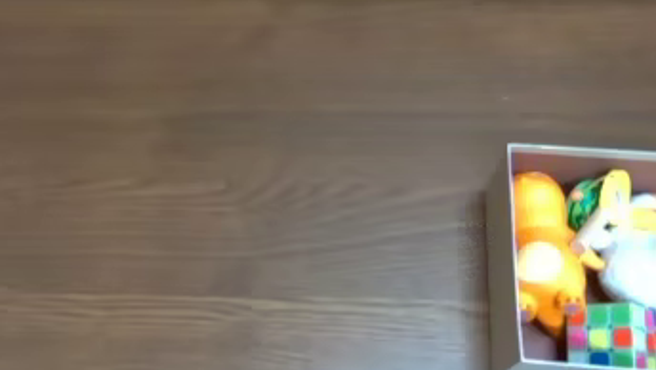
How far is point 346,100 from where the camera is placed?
683mm

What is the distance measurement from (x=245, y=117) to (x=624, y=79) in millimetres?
424

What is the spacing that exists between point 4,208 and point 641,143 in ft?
2.179

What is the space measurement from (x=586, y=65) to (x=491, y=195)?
22.2 centimetres

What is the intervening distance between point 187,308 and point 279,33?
33.7 cm

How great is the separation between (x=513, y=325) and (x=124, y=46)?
521mm

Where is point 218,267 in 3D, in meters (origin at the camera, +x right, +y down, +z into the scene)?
(-0.106, 0.080, 0.593)

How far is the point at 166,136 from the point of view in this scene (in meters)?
0.662

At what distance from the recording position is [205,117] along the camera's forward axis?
0.672m

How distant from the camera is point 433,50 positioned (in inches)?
28.13

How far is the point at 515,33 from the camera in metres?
0.726

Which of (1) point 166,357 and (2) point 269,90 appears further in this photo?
(2) point 269,90

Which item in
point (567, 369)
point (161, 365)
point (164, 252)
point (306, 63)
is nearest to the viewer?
point (567, 369)

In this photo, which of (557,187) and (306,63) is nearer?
(557,187)

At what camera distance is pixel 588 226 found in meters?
0.544

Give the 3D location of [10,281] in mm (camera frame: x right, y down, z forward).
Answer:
(-306, 93, 586)

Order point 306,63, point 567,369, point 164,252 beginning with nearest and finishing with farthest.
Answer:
point 567,369
point 164,252
point 306,63

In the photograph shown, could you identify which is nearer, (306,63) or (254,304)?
(254,304)

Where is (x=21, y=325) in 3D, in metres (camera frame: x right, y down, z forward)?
(-0.285, 0.131, 0.566)

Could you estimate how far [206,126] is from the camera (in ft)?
2.188

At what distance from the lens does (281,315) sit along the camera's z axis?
572 mm

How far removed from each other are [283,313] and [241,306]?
4.0 cm

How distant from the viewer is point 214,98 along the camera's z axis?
2.245ft
